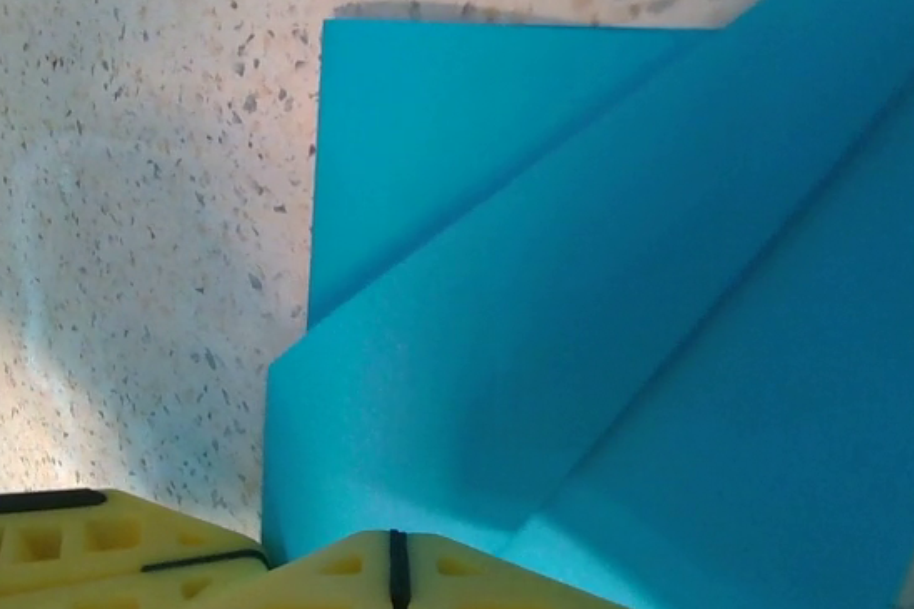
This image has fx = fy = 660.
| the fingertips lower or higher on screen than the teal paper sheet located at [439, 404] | lower |
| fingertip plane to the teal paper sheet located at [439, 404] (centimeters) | 2 |
